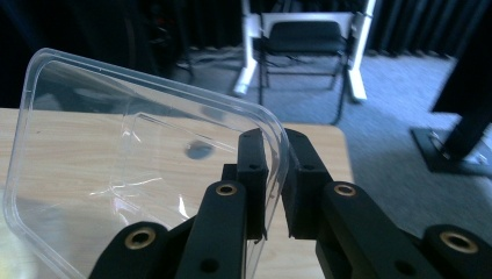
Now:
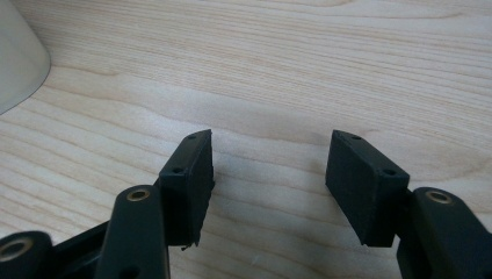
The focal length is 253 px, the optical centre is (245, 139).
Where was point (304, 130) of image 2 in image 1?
out of view
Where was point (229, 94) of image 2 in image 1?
out of view
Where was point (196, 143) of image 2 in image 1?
on the gripper
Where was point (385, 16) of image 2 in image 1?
[293, 263]
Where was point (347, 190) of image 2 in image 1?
on the gripper
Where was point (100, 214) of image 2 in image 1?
out of view
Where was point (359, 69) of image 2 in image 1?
out of view
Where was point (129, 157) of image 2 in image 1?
out of view
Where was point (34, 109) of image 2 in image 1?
out of view
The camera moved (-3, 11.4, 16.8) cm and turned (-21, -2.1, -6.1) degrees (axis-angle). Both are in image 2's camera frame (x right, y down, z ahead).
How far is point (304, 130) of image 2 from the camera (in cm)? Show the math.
Match in image 1: out of view, so can't triangulate
Depth ≈ 12.5 cm
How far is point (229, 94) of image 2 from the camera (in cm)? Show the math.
Match in image 1: out of view, so can't triangulate
Depth ≈ 13.6 cm
